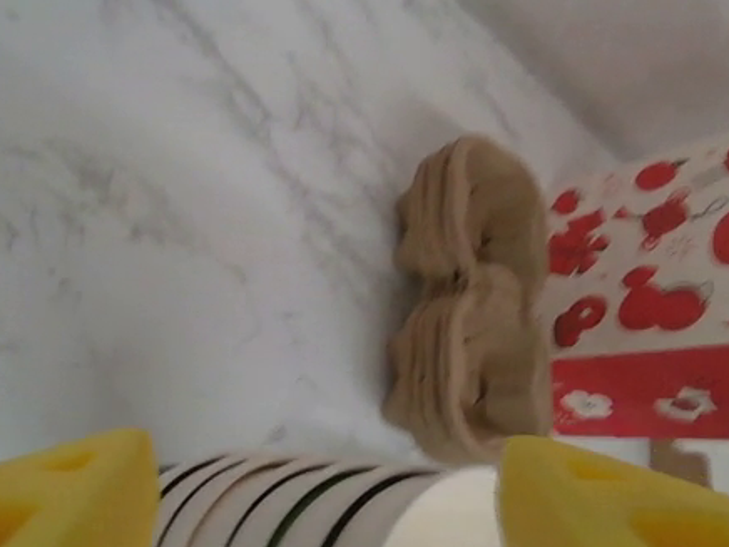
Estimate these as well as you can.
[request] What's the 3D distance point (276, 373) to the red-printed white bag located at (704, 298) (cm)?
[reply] About 28 cm
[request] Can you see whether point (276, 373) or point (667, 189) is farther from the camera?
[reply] Point (667, 189)
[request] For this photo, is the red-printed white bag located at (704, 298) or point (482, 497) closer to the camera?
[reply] Point (482, 497)
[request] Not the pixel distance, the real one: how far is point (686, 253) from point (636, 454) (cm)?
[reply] About 27 cm
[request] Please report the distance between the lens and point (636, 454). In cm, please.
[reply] About 67 cm
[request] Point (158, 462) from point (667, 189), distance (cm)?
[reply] About 43 cm
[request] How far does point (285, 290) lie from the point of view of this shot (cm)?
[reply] About 41 cm
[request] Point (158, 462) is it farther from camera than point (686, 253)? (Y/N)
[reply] N
